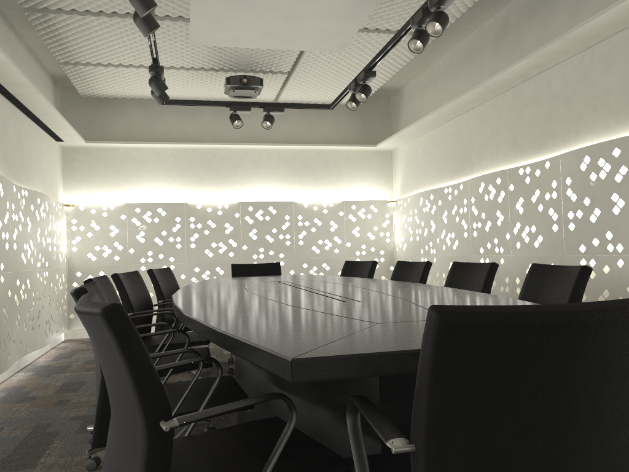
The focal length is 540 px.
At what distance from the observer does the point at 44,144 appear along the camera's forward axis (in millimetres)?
5067

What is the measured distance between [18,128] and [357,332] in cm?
409

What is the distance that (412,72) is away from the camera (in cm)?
568

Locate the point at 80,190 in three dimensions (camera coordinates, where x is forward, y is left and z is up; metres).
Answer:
(5.78, 2.49, 0.48)

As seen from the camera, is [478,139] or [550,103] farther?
[478,139]

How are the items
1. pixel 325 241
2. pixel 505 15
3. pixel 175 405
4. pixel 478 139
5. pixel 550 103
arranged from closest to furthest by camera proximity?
pixel 175 405, pixel 550 103, pixel 505 15, pixel 478 139, pixel 325 241

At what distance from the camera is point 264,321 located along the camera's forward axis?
1.41 m

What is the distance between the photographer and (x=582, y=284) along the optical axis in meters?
1.90

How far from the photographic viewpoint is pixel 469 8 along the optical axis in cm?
420

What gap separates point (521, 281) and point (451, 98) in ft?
6.51

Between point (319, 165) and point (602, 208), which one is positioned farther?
point (319, 165)

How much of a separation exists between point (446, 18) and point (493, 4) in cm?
179

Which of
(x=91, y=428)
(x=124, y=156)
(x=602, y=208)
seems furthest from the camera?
(x=124, y=156)

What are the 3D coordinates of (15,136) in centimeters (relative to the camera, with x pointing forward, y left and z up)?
(422, 232, 77)

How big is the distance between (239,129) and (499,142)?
3.02 m

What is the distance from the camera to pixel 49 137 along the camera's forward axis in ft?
17.2

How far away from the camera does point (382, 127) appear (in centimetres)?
657

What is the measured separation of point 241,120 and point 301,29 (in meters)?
1.39

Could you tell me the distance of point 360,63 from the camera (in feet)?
15.9

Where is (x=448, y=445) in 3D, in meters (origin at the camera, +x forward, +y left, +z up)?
(0.77, -0.19, -0.30)

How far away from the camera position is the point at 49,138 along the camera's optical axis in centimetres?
525

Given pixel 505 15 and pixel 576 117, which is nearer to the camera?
pixel 576 117

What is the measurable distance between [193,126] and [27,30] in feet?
6.57
